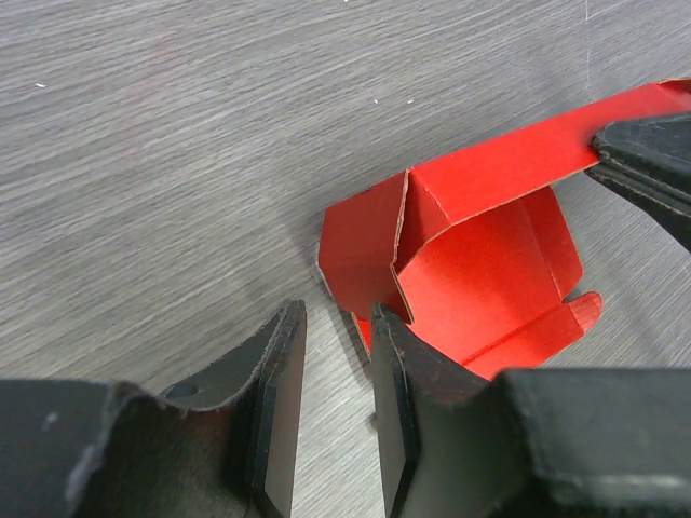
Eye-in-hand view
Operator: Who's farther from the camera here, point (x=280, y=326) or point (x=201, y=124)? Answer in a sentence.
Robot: Point (x=201, y=124), it's more distant.
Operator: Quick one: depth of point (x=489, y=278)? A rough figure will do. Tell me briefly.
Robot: 24 cm from the camera.
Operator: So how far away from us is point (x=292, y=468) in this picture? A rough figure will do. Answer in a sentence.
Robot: It's roughly 11 cm from the lens.
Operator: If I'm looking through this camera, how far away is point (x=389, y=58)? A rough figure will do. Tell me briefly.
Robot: Somewhere near 23 cm.
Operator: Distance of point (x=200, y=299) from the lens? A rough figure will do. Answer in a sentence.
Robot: Its depth is about 19 cm.
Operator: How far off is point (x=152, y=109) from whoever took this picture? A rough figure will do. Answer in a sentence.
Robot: I'd estimate 19 cm.
